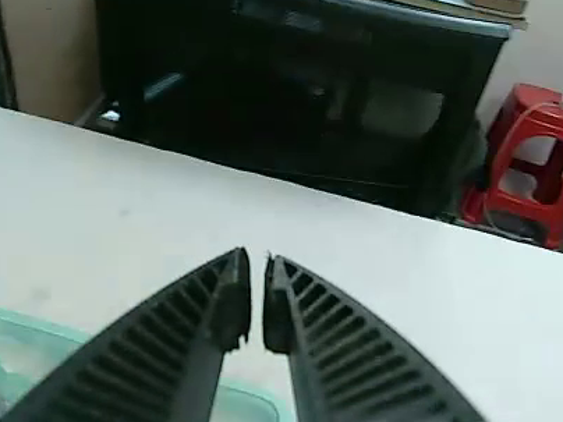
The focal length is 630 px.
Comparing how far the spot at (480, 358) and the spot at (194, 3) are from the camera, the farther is the spot at (194, 3).
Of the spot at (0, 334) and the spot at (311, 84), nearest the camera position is the spot at (0, 334).
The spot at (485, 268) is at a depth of 55.8 centimeters.
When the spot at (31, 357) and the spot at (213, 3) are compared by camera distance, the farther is the spot at (213, 3).
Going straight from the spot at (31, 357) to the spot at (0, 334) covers 2.7 centimeters.
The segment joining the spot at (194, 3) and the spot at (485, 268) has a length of 38.0 centimeters.
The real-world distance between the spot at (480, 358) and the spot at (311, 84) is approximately 34.9 centimeters.
